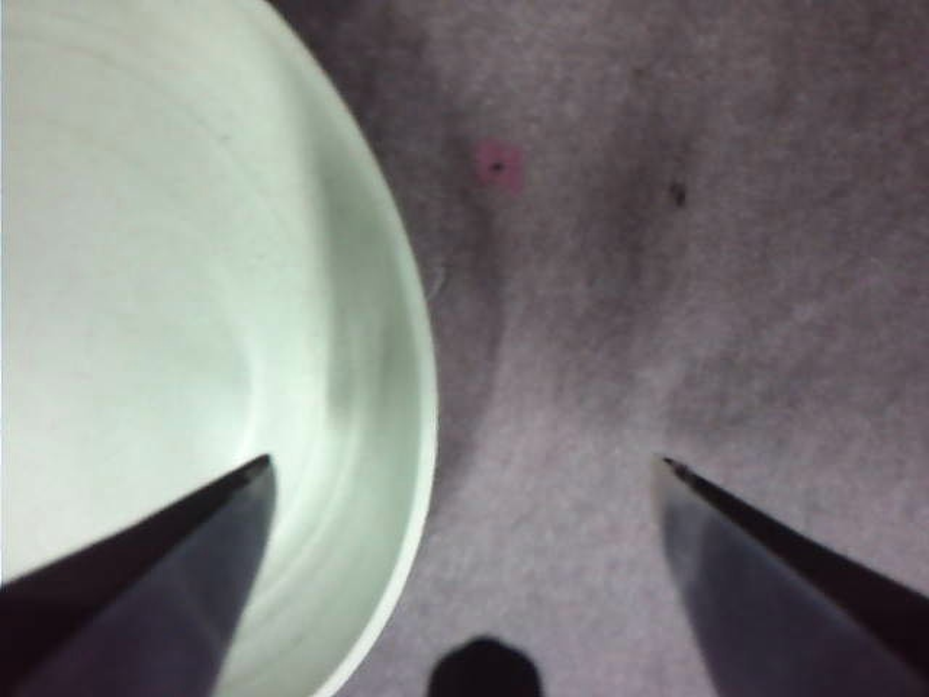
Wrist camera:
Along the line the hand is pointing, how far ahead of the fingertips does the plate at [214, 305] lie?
approximately 0.032 m
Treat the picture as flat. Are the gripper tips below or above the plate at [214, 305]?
below
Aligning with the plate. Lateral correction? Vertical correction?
left by 0.061 m, up by 0.026 m
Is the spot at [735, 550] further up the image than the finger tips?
no
